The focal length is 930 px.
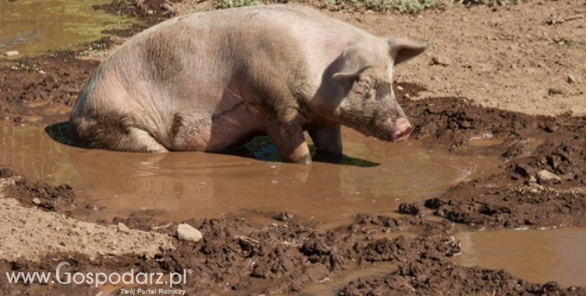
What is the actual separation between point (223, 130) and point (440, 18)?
559 cm

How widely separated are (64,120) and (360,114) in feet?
11.6

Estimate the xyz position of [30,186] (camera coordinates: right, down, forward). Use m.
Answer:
(-2.13, 0.31, 7.55)

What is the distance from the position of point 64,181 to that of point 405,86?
14.4 feet

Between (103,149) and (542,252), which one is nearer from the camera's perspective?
(542,252)

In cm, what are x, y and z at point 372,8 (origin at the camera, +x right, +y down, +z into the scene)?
(121, -212, 1408)

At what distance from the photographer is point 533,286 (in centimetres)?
567

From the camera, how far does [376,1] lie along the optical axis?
14.1 metres

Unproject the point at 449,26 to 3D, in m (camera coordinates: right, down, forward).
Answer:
(2.20, -1.70, 13.01)

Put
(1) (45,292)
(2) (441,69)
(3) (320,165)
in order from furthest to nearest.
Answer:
1. (2) (441,69)
2. (3) (320,165)
3. (1) (45,292)

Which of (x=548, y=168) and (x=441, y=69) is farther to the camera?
(x=441, y=69)

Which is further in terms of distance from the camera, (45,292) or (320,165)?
(320,165)

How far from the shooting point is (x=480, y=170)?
8428 mm

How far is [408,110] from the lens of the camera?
1000 cm

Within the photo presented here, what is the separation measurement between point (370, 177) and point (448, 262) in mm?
2297

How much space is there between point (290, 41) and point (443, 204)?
210 cm

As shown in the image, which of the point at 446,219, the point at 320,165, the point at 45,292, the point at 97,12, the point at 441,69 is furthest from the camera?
the point at 97,12

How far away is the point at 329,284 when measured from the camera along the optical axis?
231 inches

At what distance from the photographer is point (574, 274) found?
6003mm

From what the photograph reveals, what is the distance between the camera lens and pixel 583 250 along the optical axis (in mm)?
6455

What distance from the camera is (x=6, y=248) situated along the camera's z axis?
608 centimetres

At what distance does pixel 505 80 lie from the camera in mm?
10887

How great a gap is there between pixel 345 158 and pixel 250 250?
2.88 m
